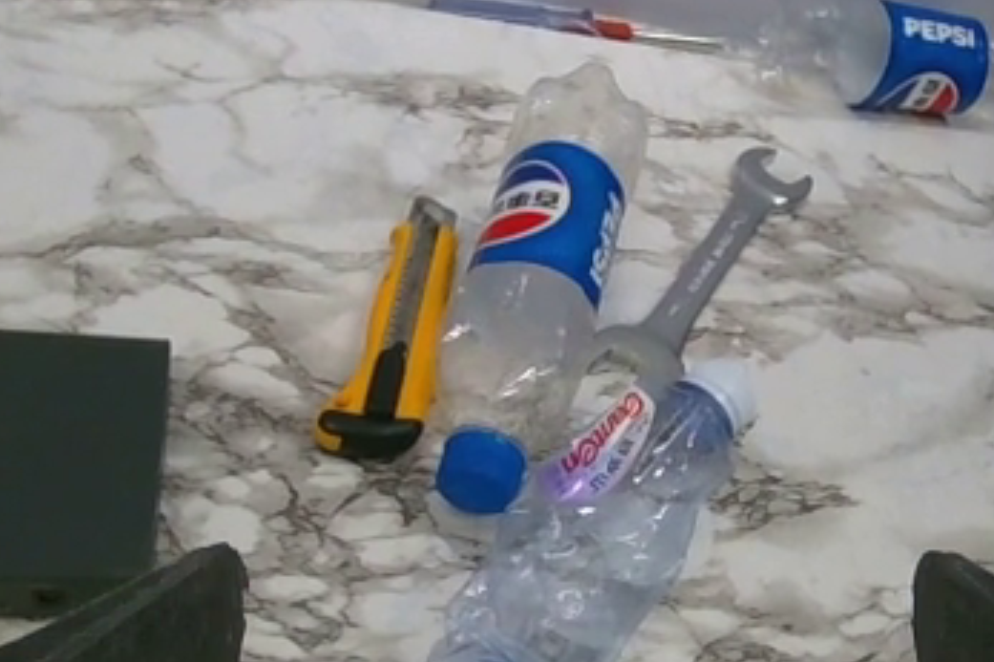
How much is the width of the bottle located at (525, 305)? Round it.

approx. 0.05 m

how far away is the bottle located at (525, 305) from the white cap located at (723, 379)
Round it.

approx. 0.08 m

